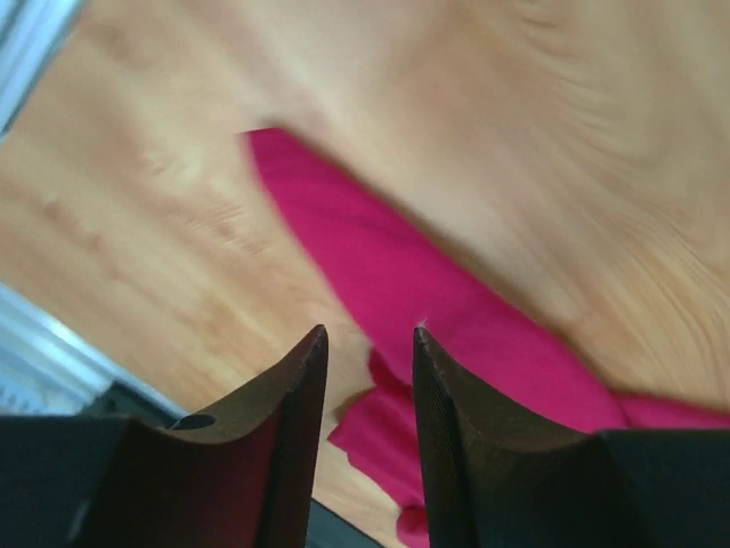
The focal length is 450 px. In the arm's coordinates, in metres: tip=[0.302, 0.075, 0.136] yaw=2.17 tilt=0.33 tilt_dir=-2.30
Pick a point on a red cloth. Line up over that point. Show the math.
Red cloth: at (391, 279)
Where the gripper would land: (389, 202)
Offset right in the image ≈ 0.004 m
Offset up in the image ≈ -0.042 m
Image right, in the arm's axes = (cos(yaw), sin(yaw)) = (cos(2.17), sin(2.17)) = (-0.564, 0.826)
Image up, in the arm's axes = (-sin(yaw), cos(yaw)) = (-0.826, -0.564)
Move = offset right · image right + offset up · image up = 0.004 · (-0.564, 0.826) + (-0.042) · (-0.826, -0.564) = (0.032, 0.027) m
Goal = tip + move = (0.302, 0.075) + (0.032, 0.027) = (0.334, 0.102) m
Length of the move = √(0.032² + 0.027²) = 0.042 m
Lined up to begin with (within 0.02 m)? 0.042 ≥ 0.02, so no
